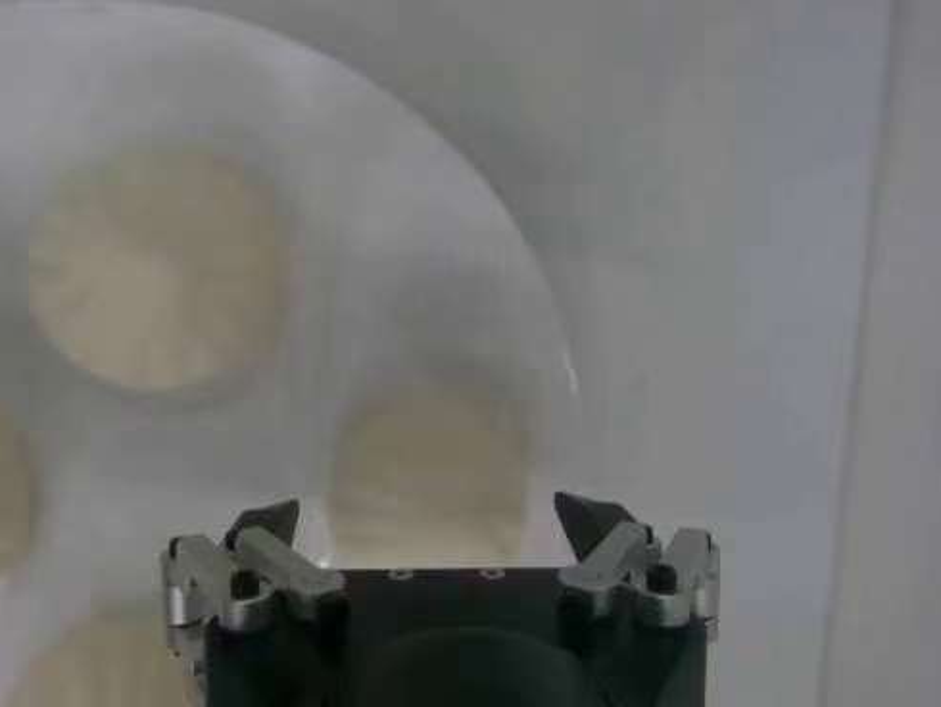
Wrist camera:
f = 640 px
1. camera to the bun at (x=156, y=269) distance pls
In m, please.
0.218 metres.
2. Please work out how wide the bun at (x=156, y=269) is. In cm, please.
8.2 centimetres.
